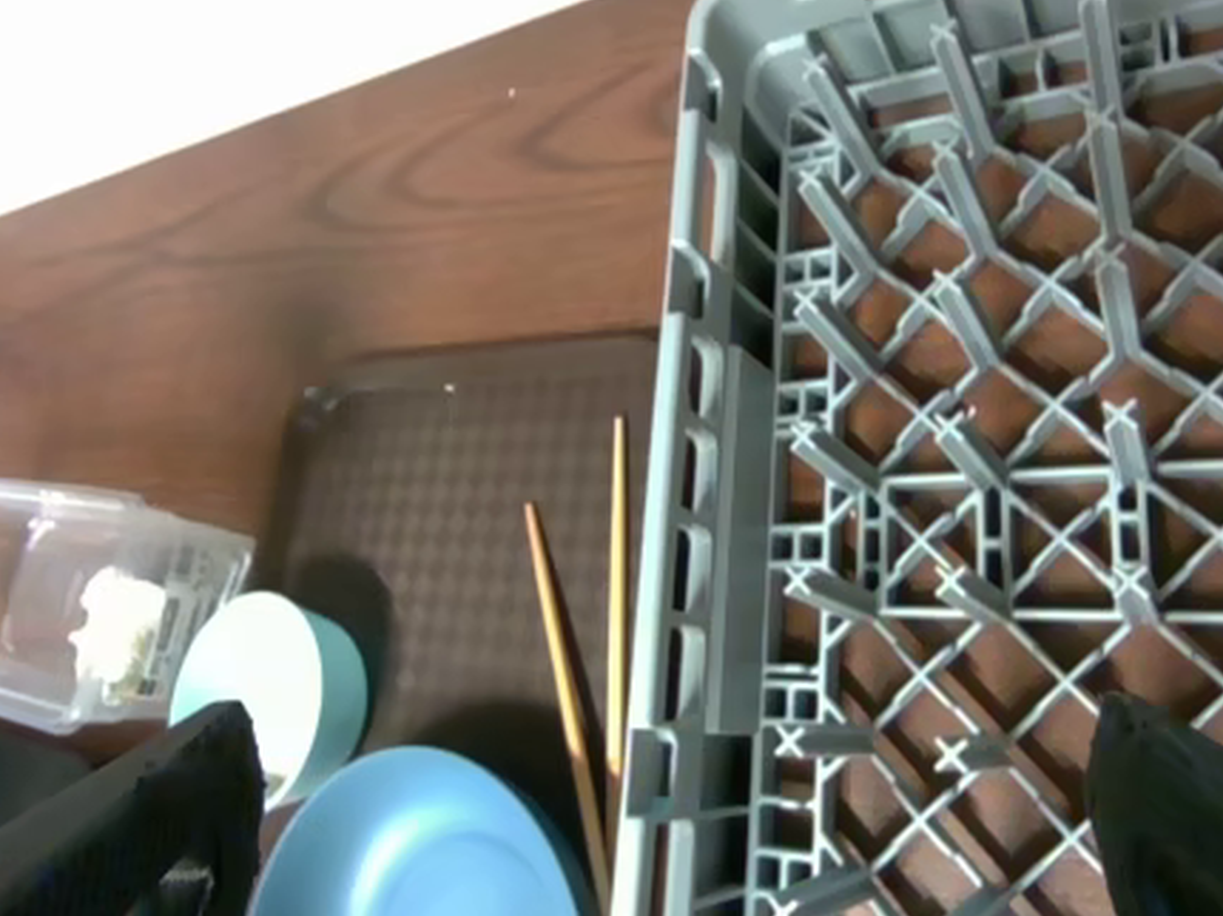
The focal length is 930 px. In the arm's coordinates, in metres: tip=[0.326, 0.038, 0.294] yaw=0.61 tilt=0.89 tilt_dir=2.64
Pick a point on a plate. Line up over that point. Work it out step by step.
Plate: at (416, 869)
Spot straight below the gripper: (1063, 771)
Gap right in the image ≈ -0.308 m
Gap up in the image ≈ -0.050 m
Image right, in the arm's axes = (cos(yaw), sin(yaw)) = (cos(0.61), sin(0.61)) = (0.820, 0.573)
Image up, in the arm's axes = (-sin(yaw), cos(yaw)) = (-0.573, 0.820)
Move = gap right × image right + gap up × image up = -0.308 × (0.820, 0.573) + (-0.050) × (-0.573, 0.820) = (-0.224, -0.217) m
Target = tip + move = (0.326, 0.038) + (-0.224, -0.217) = (0.102, -0.179) m
Length of the move = √((-0.224)² + (-0.217)²) = 0.312 m
Lined up already (within 0.02 m)? 0.312 ≥ 0.02, so no
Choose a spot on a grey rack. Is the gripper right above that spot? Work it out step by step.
Grey rack: at (985, 470)
Spot straight below the gripper: (1063, 771)
Gap right in the image ≈ -0.012 m
Gap up in the image ≈ 0.108 m
Image right, in the arm's axes = (cos(yaw), sin(yaw)) = (cos(0.61), sin(0.61)) = (0.820, 0.573)
Image up, in the arm's axes = (-sin(yaw), cos(yaw)) = (-0.573, 0.820)
Move = gap right × image right + gap up × image up = -0.012 × (0.820, 0.573) + 0.108 × (-0.573, 0.820) = (-0.072, 0.082) m
Target = tip + move = (0.326, 0.038) + (-0.072, 0.082) = (0.254, 0.120) m
Length of the move = √((-0.072)² + 0.082²) = 0.109 m
Lined up (within 0.02 m)? 0.109 ≥ 0.02, so no
